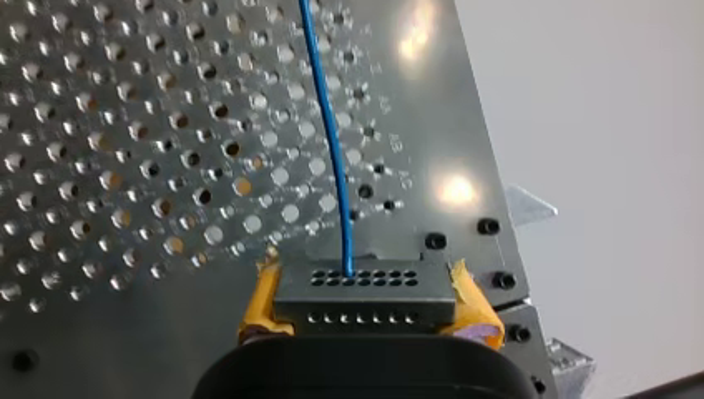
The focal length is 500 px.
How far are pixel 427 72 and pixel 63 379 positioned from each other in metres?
0.239

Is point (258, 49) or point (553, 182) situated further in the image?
point (553, 182)

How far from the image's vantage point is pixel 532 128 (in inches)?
11.10

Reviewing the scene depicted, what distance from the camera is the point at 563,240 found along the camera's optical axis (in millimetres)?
289

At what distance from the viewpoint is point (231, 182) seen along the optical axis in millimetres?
252

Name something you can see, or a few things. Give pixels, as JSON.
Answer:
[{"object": "dark grey connector", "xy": [366, 288]}, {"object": "thin blue cable", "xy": [327, 125]}]

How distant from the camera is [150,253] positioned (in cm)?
24.9

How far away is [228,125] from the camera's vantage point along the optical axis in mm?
252

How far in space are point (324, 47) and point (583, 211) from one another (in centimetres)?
17.3

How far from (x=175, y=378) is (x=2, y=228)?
0.110 metres

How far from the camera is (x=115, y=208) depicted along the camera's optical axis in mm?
247

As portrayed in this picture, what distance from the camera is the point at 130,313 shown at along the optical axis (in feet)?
0.817

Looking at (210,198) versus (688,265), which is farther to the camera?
(688,265)

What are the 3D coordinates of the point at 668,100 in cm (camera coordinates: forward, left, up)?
(29.0, -18.2, 6.5)

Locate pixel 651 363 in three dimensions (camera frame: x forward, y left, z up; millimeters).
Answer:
(310, -184, -92)

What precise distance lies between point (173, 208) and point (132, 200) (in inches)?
0.79

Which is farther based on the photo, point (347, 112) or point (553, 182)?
point (553, 182)

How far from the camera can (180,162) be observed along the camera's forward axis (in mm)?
250
